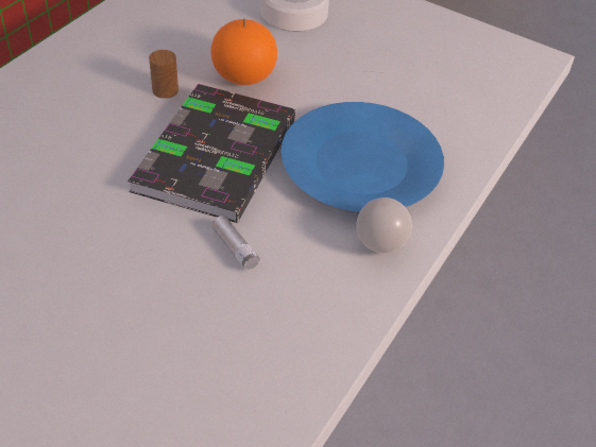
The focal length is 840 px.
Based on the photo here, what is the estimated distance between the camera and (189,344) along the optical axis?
77.6 cm

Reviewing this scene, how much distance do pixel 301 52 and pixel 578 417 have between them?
1101 mm

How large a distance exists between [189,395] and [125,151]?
1.073ft

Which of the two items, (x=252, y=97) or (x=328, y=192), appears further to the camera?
(x=252, y=97)

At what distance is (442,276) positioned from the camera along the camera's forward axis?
6.612 ft

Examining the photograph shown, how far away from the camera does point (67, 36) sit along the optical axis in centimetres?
109.1

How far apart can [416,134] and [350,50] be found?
0.193m

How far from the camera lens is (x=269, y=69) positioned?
1.011 meters

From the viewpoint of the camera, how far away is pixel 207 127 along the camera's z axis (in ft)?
3.138

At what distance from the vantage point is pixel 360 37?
3.683 ft

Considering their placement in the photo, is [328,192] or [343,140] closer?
[328,192]

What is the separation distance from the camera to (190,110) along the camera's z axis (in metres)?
0.975

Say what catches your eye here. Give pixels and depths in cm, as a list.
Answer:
- ball [384, 225]: 82.1 cm
- plate [361, 155]: 95.6 cm
- battery [235, 242]: 83.9 cm
- book [214, 153]: 92.8 cm

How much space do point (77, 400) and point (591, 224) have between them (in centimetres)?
172.3

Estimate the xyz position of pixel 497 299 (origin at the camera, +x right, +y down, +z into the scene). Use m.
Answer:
(0.476, 0.182, 1.973)

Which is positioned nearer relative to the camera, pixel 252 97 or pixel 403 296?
pixel 403 296

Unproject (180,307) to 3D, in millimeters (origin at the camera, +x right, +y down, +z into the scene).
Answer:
(-112, 80, 804)

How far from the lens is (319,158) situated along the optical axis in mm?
949
